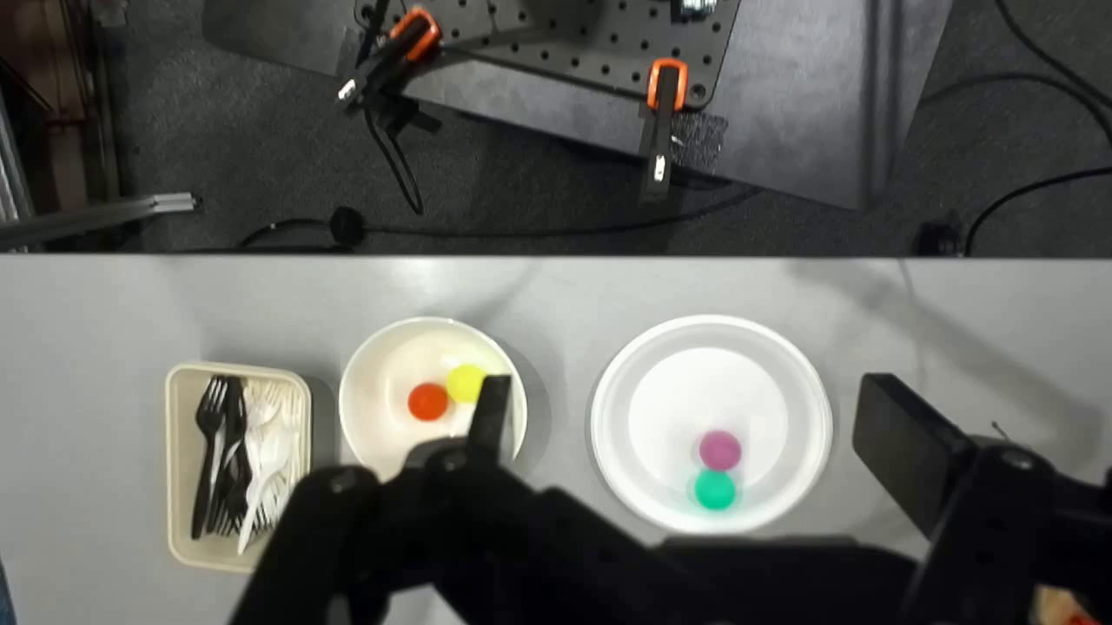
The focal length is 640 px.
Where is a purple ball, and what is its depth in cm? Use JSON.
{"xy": [721, 450], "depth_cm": 59.8}
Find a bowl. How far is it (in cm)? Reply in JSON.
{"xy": [373, 355], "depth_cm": 61.6}
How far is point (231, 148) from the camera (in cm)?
149.8
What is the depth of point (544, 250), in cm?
147.0
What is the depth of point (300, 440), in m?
0.661
